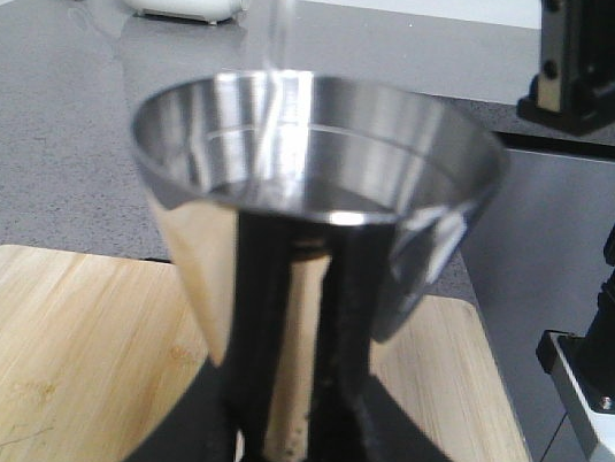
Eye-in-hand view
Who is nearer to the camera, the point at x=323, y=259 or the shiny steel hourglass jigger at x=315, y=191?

point at x=323, y=259

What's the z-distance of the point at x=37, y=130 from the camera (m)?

0.506

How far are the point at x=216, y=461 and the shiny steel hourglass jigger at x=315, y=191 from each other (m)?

0.079

